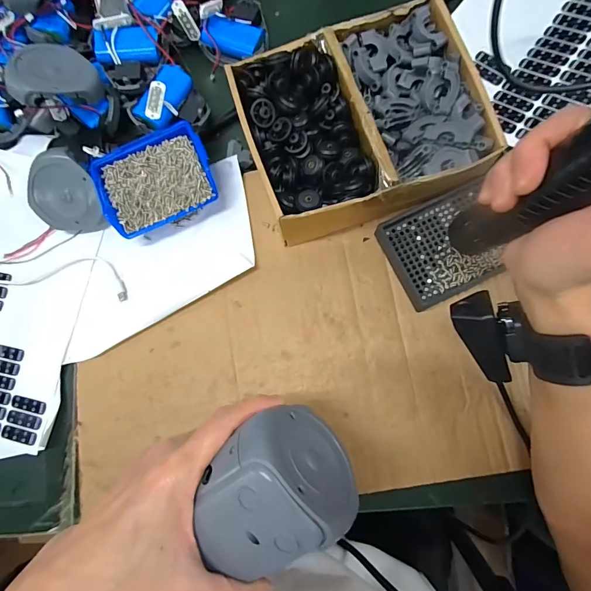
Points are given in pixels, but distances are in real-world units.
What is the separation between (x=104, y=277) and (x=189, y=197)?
0.408ft

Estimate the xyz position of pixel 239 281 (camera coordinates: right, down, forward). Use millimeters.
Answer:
(-57, -14, 365)

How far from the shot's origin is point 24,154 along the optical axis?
0.391 m

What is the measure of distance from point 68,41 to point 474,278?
0.496 metres

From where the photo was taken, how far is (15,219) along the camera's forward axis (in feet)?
1.329

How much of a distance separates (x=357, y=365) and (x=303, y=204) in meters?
0.158

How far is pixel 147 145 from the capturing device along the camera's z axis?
35.8cm

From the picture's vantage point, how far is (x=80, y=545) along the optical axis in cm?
19.5

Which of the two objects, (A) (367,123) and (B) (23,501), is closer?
(A) (367,123)

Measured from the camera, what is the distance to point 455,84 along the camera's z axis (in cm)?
31.5

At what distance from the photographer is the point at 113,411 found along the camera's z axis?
1.147ft

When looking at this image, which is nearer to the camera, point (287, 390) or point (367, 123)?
point (367, 123)

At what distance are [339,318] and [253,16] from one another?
358mm

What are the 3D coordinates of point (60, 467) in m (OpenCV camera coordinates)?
(-0.224, 0.165, 0.345)

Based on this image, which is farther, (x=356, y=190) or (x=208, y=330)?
(x=208, y=330)

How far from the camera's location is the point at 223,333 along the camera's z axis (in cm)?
35.6

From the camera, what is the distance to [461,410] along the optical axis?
1.072 feet

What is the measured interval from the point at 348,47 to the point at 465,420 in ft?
1.160

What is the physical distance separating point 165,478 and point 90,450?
187mm

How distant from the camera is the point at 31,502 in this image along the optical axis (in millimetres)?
340

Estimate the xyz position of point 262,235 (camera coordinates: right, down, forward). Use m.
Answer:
(-0.034, -0.062, 0.371)
